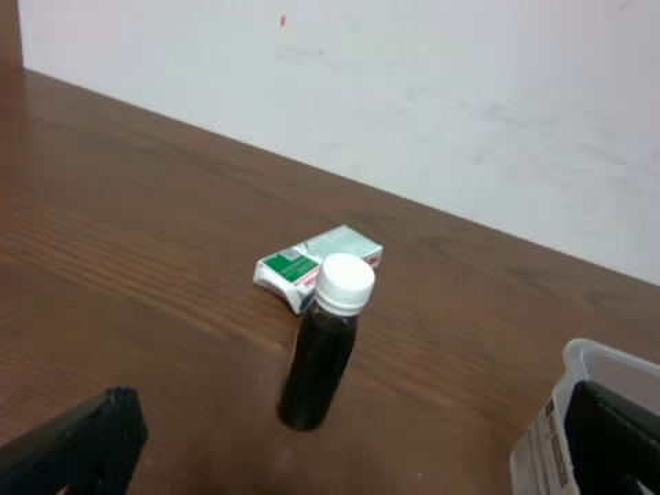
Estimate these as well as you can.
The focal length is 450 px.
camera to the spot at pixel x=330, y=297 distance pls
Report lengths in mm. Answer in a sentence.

The spot at pixel x=330, y=297 is at a depth of 231 mm.

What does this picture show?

A small dark bottle with a white lid stands on a brown wooden surface in front of a small green and white box, with a pale plastic container at the right edge.

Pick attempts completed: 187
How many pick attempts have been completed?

187 pick attempts

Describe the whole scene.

A dark bottle with a white lid stands on a brown wood-grain surface, partly hiding a small green and white box lying behind it. Part of a whitish plastic container shows at the lower right, and a plain white wall rises behind the surface. Two black gripper fingers reach in from the lower left and right edges.

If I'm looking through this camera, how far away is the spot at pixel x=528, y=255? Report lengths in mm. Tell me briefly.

The depth at the spot at pixel x=528, y=255 is 575 mm.

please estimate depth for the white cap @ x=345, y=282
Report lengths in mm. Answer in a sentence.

From the viewpoint of this photo, the white cap @ x=345, y=282 is 229 mm away.

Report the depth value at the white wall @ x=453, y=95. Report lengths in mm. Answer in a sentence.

The picture puts the white wall @ x=453, y=95 at a depth of 540 mm.

